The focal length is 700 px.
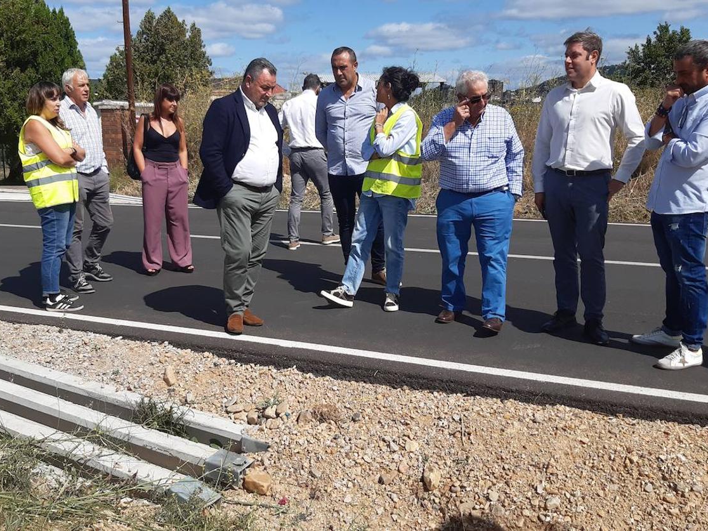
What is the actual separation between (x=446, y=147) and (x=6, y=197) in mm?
14453

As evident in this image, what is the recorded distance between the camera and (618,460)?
3815 mm

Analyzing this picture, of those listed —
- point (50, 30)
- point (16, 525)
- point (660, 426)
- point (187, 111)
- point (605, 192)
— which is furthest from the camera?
point (50, 30)

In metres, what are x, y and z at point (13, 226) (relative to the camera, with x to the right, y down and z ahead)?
(-5.66, -0.64, 11.75)

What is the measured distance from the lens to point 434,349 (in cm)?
524

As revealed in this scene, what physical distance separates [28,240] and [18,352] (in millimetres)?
5340

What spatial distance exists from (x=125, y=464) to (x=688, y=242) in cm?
375

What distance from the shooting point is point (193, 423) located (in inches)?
170

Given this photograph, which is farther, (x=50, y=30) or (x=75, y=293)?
(x=50, y=30)

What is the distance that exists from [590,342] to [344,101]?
3.44 metres

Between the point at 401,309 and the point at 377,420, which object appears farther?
the point at 401,309

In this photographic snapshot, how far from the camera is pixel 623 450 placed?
12.7 ft

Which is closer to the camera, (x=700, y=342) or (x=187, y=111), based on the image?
(x=700, y=342)

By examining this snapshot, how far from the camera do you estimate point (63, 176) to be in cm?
629

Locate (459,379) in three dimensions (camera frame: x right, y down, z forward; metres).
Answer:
(0.70, 0.75, 4.64)

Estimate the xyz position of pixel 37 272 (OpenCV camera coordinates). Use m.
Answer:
(-3.63, 0.08, 8.11)

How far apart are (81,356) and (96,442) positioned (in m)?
1.37

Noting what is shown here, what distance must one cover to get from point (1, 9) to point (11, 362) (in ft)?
75.9

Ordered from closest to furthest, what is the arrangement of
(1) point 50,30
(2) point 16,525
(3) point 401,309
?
(2) point 16,525, (3) point 401,309, (1) point 50,30

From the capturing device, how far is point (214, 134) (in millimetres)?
5294

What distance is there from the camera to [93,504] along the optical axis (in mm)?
3645

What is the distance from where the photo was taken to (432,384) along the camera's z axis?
4658 mm

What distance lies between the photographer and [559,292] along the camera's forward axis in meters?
5.59
